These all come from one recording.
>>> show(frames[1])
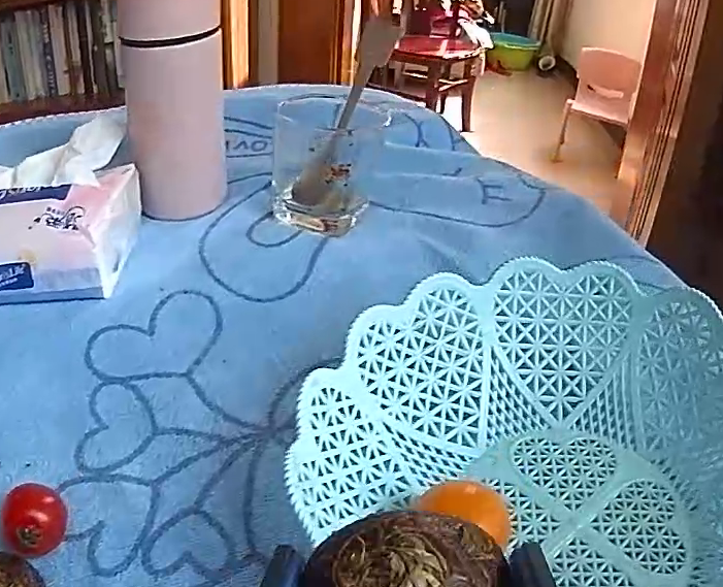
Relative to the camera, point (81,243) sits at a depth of 32.0 centimetres.
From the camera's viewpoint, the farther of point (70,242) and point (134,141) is point (134,141).
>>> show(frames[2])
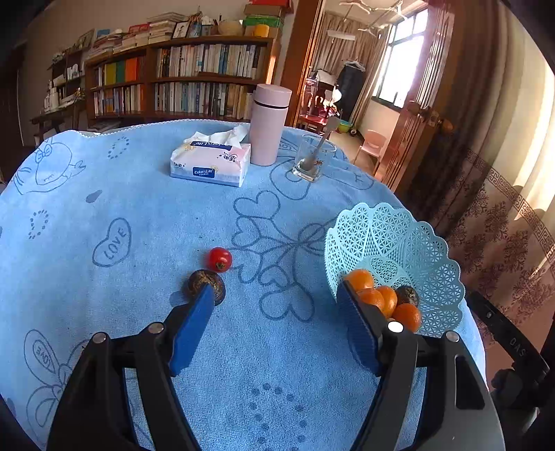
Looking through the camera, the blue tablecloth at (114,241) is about 22.1 centimetres away.
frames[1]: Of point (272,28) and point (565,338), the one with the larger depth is point (272,28).
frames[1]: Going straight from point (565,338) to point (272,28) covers 123.2 centimetres.
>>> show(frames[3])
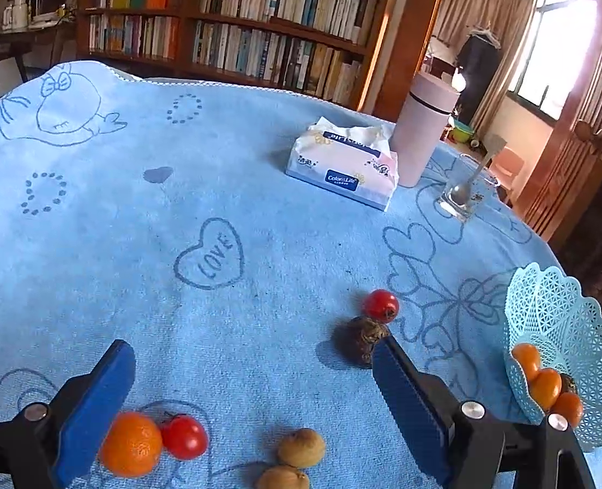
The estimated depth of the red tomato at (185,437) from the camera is 15.1 centimetres.
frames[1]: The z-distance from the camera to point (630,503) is 23.5 centimetres.
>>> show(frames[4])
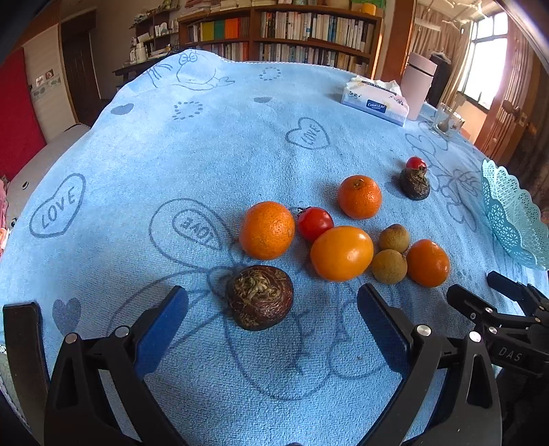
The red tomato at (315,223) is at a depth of 14.5 centimetres.
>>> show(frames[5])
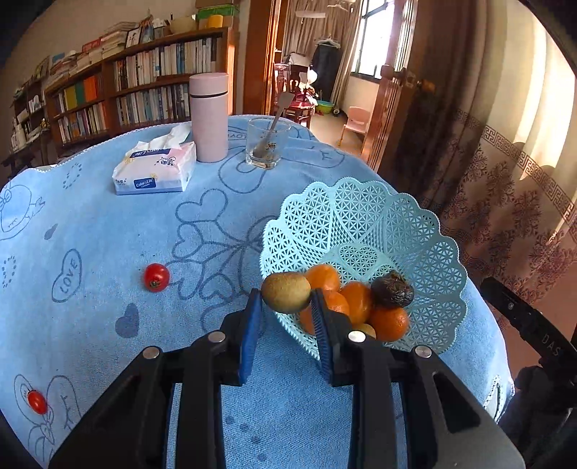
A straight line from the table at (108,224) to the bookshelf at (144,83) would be 122.0 centimetres long.
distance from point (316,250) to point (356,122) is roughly 287.5 centimetres
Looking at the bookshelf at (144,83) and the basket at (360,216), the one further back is the bookshelf.
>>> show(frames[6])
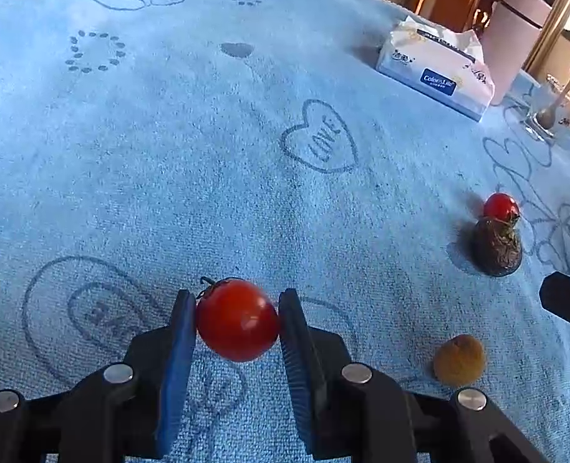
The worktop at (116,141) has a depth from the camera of 20.4 centimetres.
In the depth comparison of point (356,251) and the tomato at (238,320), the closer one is the tomato at (238,320).
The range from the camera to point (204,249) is 17.9 centimetres.
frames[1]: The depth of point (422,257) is 38.3 centimetres.
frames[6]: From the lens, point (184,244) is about 17.7 centimetres away.
